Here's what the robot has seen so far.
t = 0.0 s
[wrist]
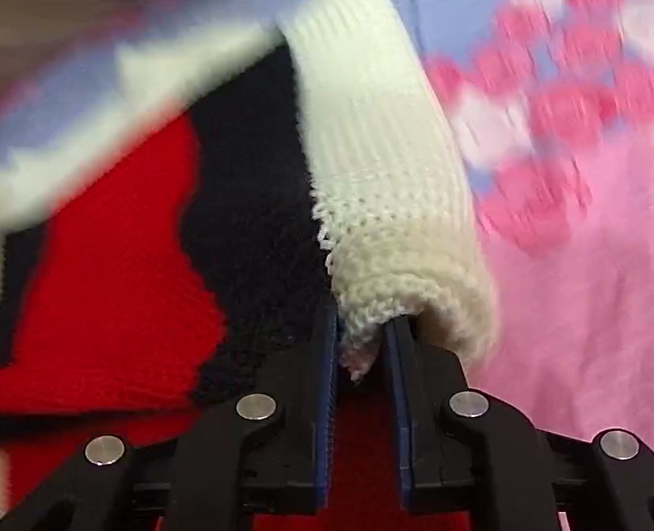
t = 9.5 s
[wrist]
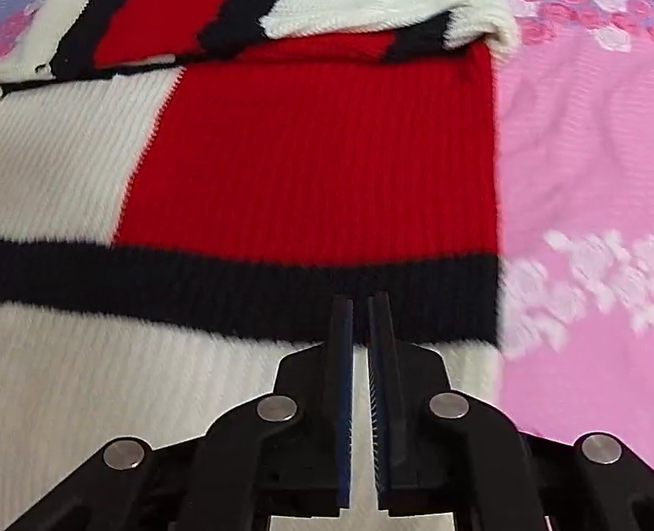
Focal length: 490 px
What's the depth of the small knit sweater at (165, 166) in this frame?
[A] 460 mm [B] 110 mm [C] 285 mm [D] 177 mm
[C]

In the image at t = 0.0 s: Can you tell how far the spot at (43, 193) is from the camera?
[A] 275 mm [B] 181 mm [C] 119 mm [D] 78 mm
[A]

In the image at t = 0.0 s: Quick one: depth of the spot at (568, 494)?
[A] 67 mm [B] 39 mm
[A]

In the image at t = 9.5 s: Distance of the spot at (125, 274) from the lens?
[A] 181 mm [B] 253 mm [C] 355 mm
[B]

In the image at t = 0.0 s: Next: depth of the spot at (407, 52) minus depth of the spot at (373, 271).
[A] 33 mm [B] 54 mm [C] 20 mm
[B]

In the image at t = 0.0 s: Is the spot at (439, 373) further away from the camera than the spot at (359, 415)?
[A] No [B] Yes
[A]

